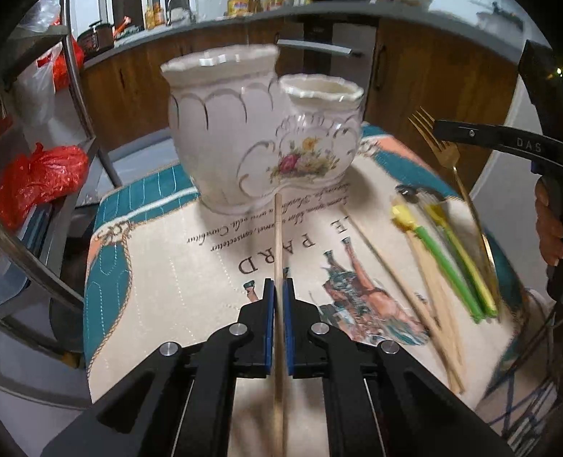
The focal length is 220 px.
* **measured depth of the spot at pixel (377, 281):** 15.4 centimeters.
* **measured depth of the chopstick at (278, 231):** 15.3 centimeters.
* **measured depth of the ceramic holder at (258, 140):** 13.9 centimeters.
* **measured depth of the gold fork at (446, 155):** 15.7 centimeters.
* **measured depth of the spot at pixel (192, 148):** 13.5 centimeters.
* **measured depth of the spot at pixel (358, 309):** 14.0 centimeters.
